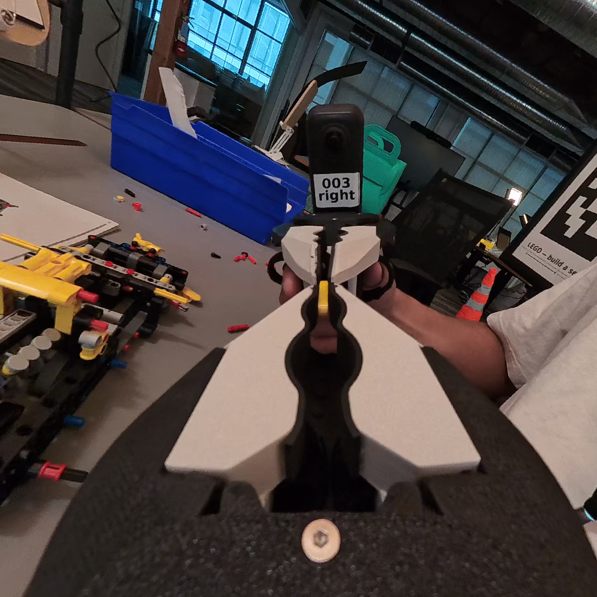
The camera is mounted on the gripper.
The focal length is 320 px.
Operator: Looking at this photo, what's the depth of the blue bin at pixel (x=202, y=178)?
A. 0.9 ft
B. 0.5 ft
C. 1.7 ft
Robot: C. 1.7 ft
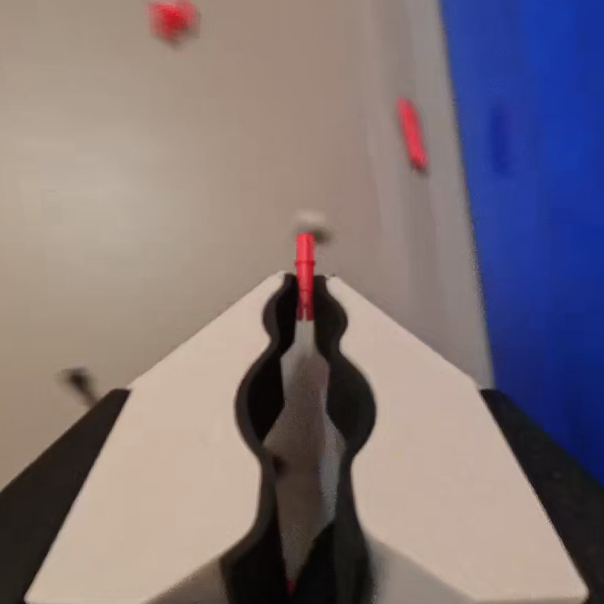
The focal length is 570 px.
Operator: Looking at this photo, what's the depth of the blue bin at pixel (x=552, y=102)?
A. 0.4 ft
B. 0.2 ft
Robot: A. 0.4 ft
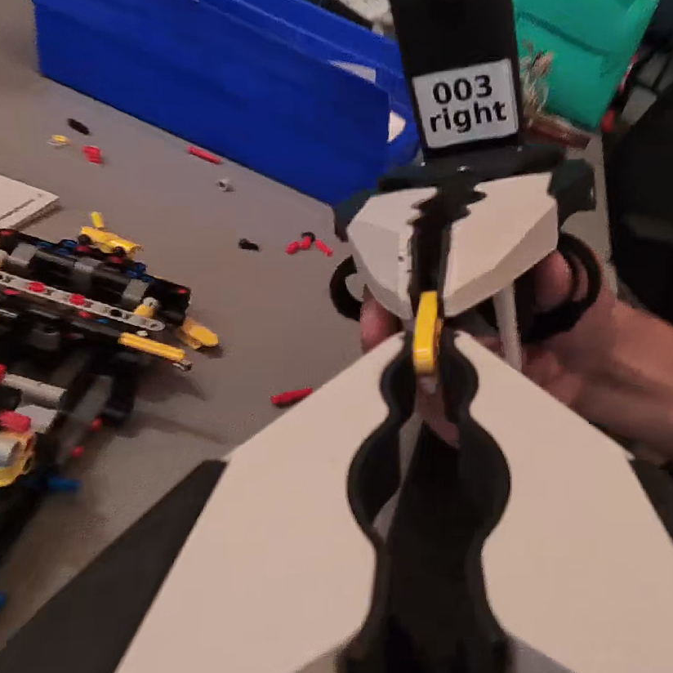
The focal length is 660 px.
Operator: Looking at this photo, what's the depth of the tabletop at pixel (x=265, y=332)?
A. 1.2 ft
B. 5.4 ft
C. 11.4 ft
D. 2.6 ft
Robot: A. 1.2 ft
